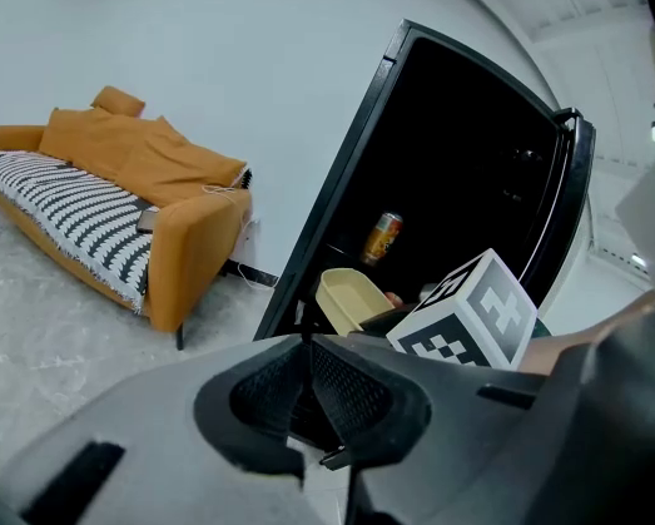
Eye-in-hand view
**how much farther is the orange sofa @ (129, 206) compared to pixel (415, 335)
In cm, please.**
Just about 33.7 cm.

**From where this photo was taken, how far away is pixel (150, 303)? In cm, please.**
Looks like 37.7 cm.

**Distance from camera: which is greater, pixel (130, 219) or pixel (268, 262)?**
Pixel (268, 262), I'd say.

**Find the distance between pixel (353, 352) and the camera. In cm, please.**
Somewhere near 8.8 cm.

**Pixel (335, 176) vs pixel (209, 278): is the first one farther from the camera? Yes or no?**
no

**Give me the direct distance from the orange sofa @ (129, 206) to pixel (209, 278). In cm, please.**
About 42.6 cm, straight-line.

